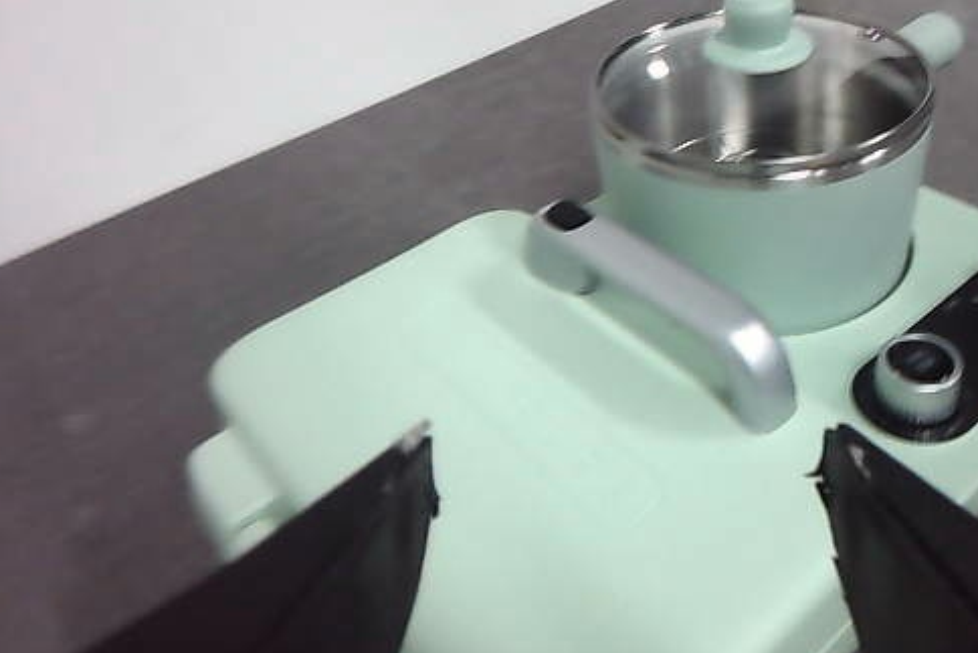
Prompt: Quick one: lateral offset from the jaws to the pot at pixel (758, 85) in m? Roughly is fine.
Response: 0.06 right

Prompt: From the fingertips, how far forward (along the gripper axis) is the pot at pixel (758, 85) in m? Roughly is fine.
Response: 0.31

